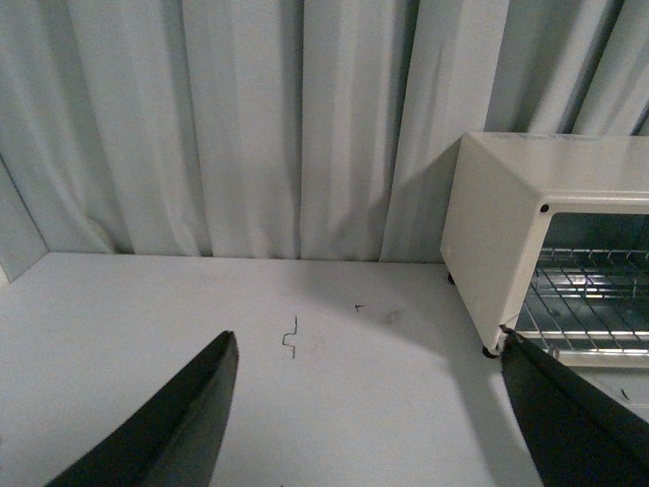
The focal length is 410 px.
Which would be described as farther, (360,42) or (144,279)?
(144,279)

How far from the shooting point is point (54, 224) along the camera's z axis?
57.0 centimetres

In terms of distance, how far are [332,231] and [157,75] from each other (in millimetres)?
287

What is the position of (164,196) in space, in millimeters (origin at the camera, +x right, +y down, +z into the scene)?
(-210, -70, 532)

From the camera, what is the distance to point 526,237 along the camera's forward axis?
345mm

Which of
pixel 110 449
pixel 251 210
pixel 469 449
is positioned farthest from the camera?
pixel 251 210

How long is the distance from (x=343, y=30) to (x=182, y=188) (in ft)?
0.926

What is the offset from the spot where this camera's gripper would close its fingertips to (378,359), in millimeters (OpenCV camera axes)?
(51, 100, 345)

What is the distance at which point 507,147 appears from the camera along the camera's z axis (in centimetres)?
43.2

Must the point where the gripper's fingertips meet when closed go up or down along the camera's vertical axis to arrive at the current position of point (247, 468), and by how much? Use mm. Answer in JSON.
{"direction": "down", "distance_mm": 163}

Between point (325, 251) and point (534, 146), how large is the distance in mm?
296

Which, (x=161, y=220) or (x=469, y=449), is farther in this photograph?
(x=161, y=220)

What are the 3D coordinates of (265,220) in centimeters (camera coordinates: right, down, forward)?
(-8.2, -4.0, 56.1)

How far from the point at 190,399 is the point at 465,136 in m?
0.477

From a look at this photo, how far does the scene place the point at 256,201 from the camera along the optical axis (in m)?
0.544

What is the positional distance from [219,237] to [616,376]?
19.85 inches

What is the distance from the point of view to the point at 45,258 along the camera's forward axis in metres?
0.590

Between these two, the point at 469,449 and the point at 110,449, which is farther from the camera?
the point at 469,449

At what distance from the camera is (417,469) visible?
34.3 cm

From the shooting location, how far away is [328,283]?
1.843 ft

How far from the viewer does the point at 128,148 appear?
1.626 feet

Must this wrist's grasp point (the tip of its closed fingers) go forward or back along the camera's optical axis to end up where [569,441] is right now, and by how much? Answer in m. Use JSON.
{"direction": "back", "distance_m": 0.026}

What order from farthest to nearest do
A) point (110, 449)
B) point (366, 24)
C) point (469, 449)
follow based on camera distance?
point (366, 24), point (469, 449), point (110, 449)

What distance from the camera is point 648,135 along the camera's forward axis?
1.634 ft

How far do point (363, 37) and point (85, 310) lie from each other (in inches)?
18.05

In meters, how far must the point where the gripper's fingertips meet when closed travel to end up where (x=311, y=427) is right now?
0.308

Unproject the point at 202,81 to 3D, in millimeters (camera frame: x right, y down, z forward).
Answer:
(-137, -189, 454)
